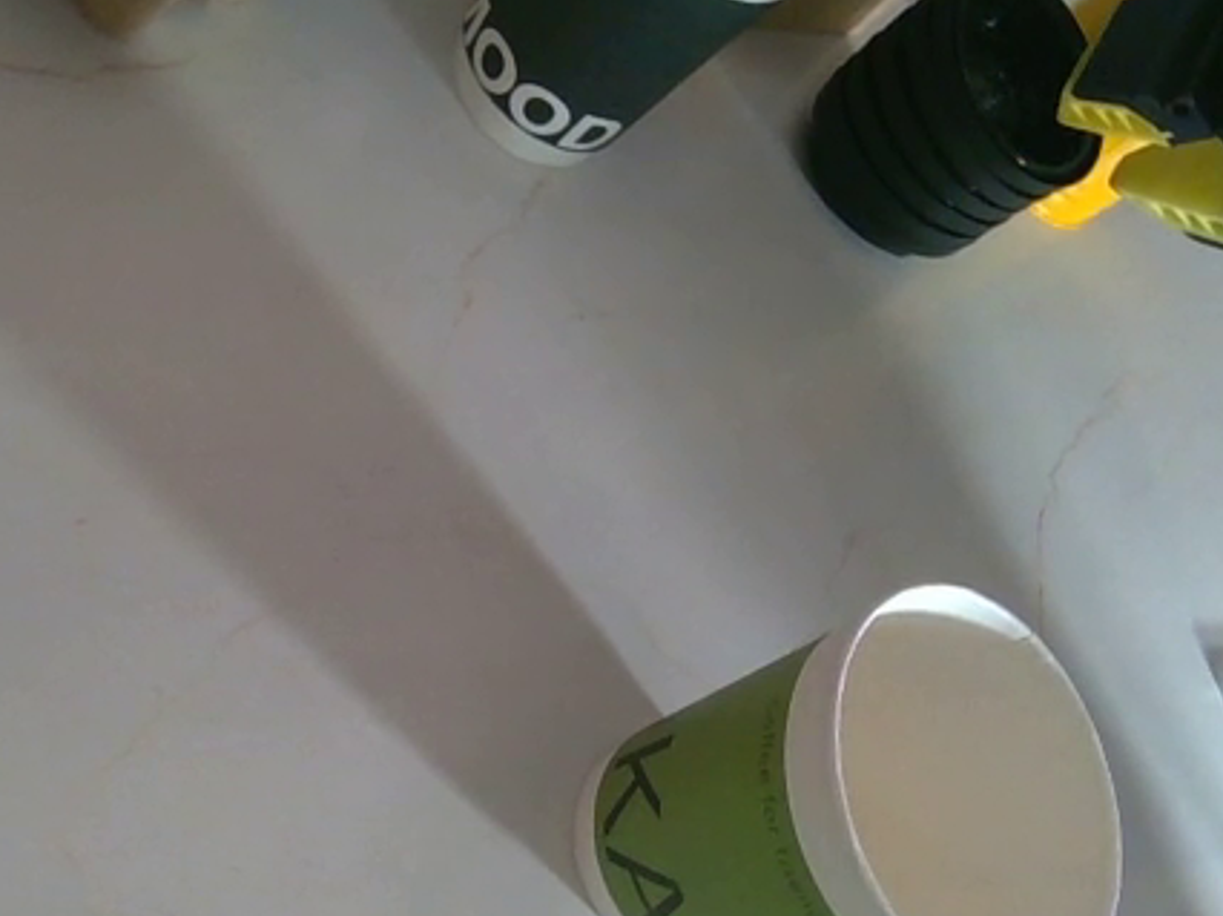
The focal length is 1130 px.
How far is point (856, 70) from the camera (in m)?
0.429
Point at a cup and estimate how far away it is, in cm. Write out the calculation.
Position in the image: (879, 811)
Edges: (586, 884), (1100, 747)
Apparent size = sqrt((1100 - 586)^2 + (884 - 747)^2) = 532 px
True size ≈ 12.8 cm
Depth = focal length * true size / apparent size = 1130 * 12.8 / 532 = 27.2 cm
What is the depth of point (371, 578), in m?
0.305
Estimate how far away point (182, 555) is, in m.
0.281
